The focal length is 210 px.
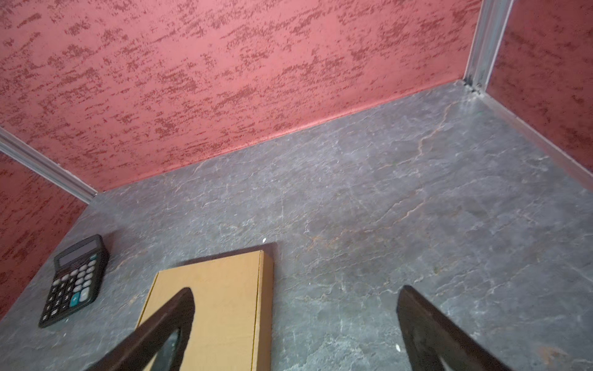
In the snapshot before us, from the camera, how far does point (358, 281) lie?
0.936 feet

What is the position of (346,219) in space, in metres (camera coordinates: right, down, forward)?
(0.089, 0.061, 0.348)

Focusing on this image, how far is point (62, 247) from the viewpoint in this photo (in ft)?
1.908

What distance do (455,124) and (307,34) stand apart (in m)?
0.329

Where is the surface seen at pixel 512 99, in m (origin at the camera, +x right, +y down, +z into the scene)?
(0.441, -0.151, 0.418)

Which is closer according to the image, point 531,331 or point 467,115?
point 531,331

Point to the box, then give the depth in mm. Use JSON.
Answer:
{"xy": [218, 295], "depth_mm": 296}

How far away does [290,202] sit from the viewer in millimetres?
410

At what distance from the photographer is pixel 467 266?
25.4cm

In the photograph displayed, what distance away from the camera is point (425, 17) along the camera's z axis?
0.410m

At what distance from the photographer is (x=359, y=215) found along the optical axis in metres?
0.344

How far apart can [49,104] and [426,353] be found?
831 mm

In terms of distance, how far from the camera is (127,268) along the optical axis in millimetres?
447

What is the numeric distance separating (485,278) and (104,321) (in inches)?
23.71

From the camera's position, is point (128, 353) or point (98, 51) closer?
point (128, 353)

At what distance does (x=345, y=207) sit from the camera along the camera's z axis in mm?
363

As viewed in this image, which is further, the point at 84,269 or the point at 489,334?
the point at 84,269

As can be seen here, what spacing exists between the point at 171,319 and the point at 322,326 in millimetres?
242
